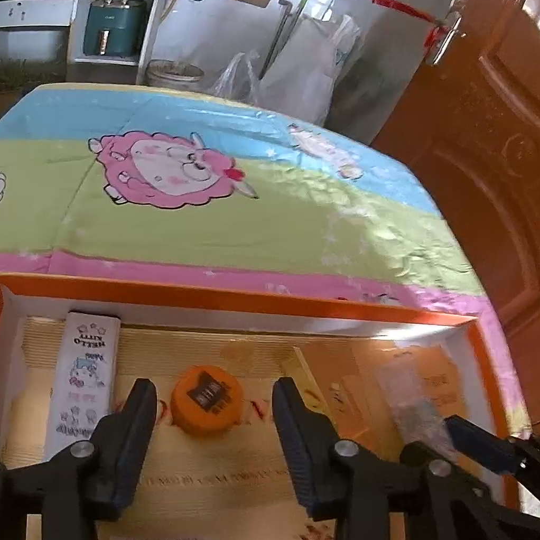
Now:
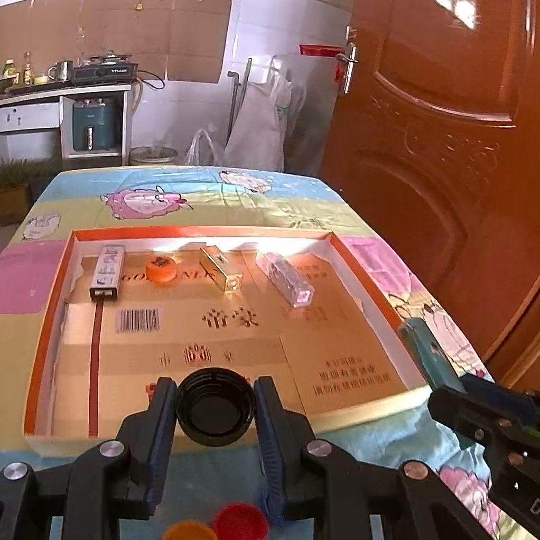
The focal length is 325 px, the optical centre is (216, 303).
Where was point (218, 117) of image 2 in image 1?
[259, 44]
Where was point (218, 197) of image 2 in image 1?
[296, 179]
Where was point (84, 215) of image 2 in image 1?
[51, 182]
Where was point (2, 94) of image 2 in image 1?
out of view
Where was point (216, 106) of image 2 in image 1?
[258, 32]
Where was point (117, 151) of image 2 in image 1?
[133, 61]
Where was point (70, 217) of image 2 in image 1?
[21, 189]
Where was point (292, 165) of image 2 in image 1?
[336, 117]
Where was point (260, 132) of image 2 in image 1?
[311, 73]
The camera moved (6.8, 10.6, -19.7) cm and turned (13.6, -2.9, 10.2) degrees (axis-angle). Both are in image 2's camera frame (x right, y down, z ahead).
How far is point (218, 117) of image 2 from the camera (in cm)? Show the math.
Match in image 1: (259, 44)
Lens distortion: too large to triangulate
Depth ~ 181.0 cm
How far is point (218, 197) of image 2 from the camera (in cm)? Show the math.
Match in image 1: (296, 179)
Lens distortion: too large to triangulate
Depth ~ 48.1 cm
